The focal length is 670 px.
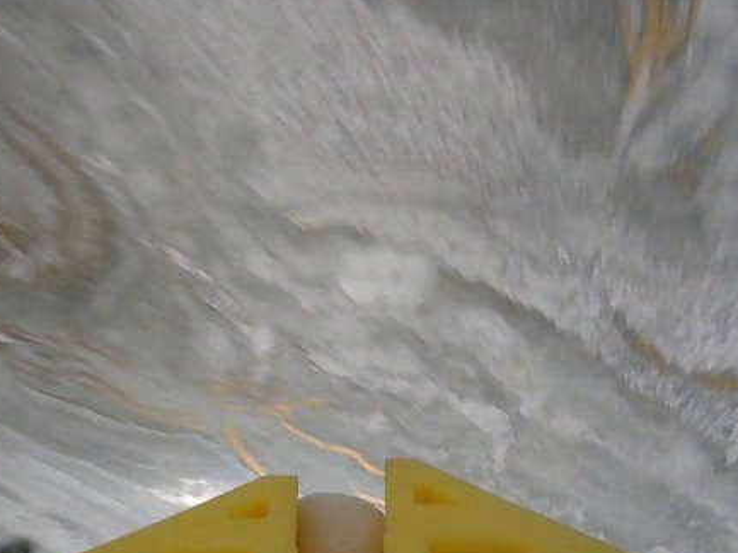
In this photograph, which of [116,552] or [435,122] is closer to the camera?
[116,552]

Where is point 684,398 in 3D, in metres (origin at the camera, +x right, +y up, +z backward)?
(0.072, -0.028, -0.157)

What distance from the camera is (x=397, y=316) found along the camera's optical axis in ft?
0.552

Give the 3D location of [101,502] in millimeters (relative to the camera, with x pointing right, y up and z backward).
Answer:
(-79, -67, -195)

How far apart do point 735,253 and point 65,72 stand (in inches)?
6.89

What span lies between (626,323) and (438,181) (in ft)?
0.179

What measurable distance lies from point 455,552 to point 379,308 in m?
0.099

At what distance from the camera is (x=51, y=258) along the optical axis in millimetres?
187

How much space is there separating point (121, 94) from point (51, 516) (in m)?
0.128

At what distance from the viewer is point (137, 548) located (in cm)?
7.0

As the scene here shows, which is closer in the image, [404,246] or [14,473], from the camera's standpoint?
[404,246]

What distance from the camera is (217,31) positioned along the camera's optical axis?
0.167 metres

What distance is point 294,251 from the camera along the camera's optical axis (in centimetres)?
17.2

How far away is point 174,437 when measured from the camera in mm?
186

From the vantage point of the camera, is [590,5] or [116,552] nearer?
[116,552]

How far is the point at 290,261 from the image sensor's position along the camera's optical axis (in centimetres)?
17.2

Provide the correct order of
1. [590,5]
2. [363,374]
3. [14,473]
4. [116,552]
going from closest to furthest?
1. [116,552]
2. [590,5]
3. [363,374]
4. [14,473]

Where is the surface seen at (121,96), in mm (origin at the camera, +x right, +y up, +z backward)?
(-67, 49, -175)

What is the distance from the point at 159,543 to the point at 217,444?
4.55 inches

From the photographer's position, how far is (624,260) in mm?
156

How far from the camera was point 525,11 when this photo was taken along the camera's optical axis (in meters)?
0.152

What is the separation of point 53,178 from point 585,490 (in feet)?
0.536

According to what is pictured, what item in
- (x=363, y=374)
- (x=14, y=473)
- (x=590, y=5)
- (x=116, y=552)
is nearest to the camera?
(x=116, y=552)
